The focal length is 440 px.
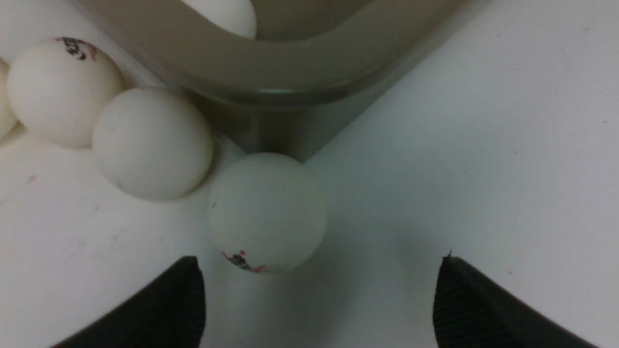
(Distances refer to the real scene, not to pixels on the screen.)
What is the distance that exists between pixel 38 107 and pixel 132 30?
0.285ft

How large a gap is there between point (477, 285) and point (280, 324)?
0.07m

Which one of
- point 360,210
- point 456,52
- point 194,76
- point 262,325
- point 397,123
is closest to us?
point 194,76

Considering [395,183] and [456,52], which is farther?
[456,52]

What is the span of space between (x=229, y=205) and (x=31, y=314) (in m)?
0.07

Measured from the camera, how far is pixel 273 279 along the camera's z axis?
0.15m

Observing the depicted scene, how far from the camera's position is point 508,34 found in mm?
237

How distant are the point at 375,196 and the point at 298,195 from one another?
0.05 m

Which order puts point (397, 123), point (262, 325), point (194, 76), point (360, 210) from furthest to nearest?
point (397, 123) > point (360, 210) > point (262, 325) > point (194, 76)

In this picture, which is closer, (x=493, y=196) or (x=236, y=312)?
(x=236, y=312)

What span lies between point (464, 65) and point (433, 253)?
0.352ft

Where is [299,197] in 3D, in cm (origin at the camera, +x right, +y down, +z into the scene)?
(-0.4, 0.6, 13.2)

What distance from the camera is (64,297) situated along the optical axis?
144mm

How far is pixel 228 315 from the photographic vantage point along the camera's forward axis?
0.473 ft

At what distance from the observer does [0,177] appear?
0.546ft

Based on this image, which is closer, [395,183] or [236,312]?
[236,312]

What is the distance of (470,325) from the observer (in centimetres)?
9.7

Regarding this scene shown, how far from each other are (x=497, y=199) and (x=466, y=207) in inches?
0.57

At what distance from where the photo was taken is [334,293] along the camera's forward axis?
150 millimetres

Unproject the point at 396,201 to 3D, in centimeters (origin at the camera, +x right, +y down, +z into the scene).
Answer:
(3.4, 0.9, 17.2)

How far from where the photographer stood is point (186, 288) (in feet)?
0.33

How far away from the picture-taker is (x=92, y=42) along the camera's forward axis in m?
0.21

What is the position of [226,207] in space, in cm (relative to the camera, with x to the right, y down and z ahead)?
(-2.6, 0.8, 13.3)
